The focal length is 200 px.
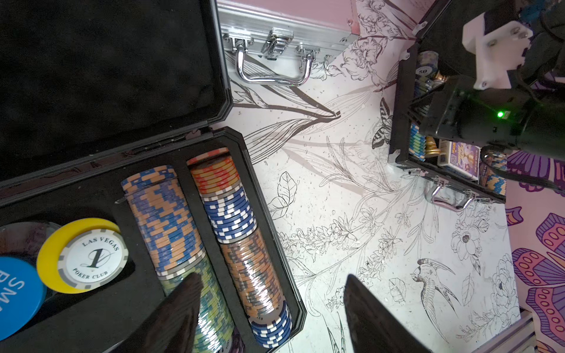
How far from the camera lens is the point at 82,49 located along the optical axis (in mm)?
133

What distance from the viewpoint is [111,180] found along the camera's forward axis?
0.158m

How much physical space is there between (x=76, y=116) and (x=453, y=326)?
60.5 cm

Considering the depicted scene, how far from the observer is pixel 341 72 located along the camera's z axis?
31.7 cm

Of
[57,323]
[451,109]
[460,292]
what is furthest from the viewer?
[460,292]

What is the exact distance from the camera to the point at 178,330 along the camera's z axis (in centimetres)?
7.7

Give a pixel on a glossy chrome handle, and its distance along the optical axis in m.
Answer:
(272, 80), 0.260 m

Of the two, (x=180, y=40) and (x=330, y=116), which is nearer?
(x=180, y=40)

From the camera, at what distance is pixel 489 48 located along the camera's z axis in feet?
0.754

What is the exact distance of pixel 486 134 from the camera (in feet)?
0.711

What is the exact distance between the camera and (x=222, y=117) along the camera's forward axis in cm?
18.8

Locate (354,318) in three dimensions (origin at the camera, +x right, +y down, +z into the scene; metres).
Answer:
(0.034, 0.058, 0.084)

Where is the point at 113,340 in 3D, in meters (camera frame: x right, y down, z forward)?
(-0.121, 0.118, 0.149)

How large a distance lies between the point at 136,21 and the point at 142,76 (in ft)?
0.112

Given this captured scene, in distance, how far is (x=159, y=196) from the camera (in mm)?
154

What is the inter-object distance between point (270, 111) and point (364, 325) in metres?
0.235

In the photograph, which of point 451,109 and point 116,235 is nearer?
point 116,235

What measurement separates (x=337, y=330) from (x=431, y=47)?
46.7 centimetres
